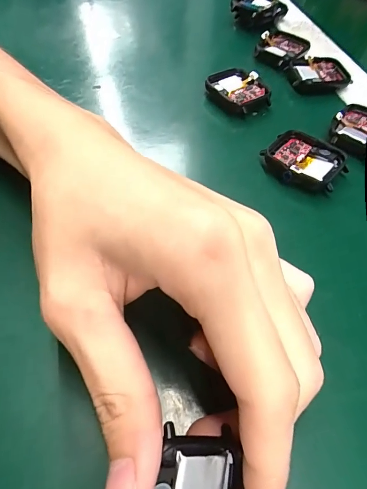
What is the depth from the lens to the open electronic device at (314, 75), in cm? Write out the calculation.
Edges: (285, 75), (350, 75)
Real span parallel to the image plane ≈ 5.2 cm
Span in the image = 350 - 285 = 65 px
Focal length ≈ 340 px
Depth = focal length * real span / span in the image = 340 * 5.2 / 65 = 27.2 cm
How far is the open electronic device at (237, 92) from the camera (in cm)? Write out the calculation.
Edges: (205, 92), (270, 92)
Real span parallel to the image plane ≈ 4.8 cm
Span in the image = 270 - 205 = 65 px
Depth = focal length * real span / span in the image = 340 * 4.8 / 65 = 25.1 cm
